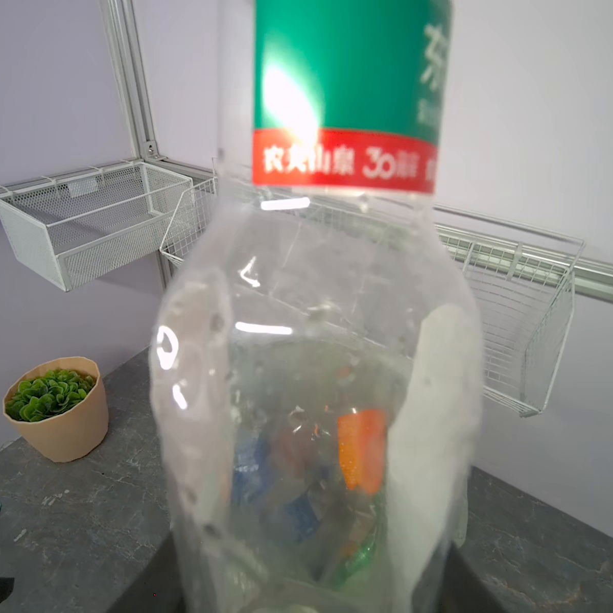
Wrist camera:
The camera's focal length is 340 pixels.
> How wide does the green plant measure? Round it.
Around 7 cm
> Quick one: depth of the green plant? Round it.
Around 55 cm
